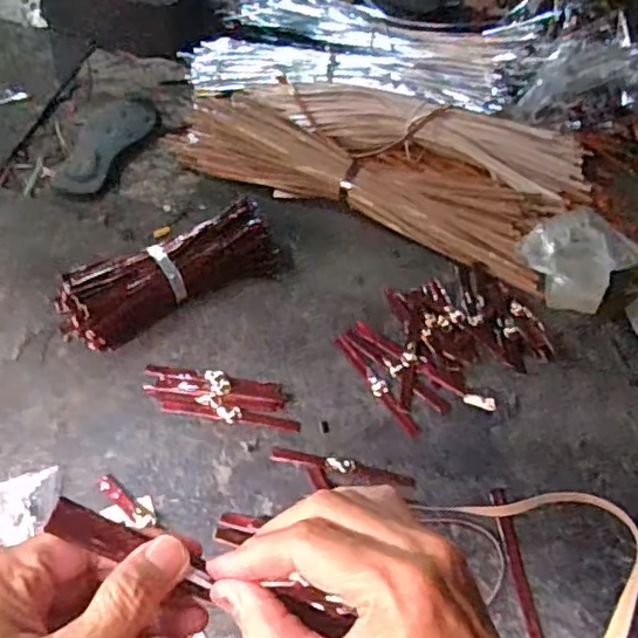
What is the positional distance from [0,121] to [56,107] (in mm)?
84

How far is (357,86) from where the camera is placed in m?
1.026

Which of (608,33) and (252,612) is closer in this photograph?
(252,612)

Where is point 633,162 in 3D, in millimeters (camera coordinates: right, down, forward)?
(458, -228, 999)

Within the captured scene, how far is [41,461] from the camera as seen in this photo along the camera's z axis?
0.687m

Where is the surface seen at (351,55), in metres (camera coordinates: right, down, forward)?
(0.051, -0.413, 1.079)

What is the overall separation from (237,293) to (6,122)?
510mm

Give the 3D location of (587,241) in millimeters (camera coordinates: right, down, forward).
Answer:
(324, -93, 831)

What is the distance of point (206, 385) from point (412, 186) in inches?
15.73

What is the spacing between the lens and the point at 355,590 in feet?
0.817

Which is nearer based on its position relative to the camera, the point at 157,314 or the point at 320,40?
the point at 157,314

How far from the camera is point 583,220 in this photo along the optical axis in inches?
33.36

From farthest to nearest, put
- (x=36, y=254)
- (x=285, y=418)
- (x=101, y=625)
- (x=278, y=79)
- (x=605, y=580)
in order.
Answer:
(x=278, y=79) → (x=36, y=254) → (x=285, y=418) → (x=605, y=580) → (x=101, y=625)

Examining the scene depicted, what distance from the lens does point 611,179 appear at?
38.45 inches

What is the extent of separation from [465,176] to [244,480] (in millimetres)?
524

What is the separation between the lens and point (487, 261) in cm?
87.8

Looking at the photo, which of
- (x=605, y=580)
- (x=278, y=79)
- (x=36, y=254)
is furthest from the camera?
(x=278, y=79)

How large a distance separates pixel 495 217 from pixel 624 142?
0.264m

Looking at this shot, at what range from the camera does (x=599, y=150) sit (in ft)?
3.253

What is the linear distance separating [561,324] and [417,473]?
0.891 feet

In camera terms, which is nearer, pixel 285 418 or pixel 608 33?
pixel 285 418

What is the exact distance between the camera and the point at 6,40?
117.4cm

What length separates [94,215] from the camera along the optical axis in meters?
0.893
